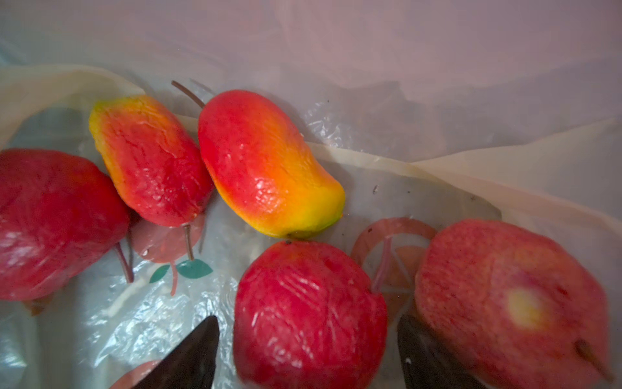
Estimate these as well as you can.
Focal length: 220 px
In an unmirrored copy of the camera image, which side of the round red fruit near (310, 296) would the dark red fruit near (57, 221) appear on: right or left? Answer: left
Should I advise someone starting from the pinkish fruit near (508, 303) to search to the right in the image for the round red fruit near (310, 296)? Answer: no
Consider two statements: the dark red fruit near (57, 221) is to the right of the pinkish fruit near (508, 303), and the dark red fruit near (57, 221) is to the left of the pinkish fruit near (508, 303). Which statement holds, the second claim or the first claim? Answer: the second claim
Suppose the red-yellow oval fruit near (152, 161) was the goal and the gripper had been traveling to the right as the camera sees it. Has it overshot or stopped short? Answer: overshot
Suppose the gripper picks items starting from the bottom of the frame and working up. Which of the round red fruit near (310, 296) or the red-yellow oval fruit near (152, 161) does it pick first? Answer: the round red fruit
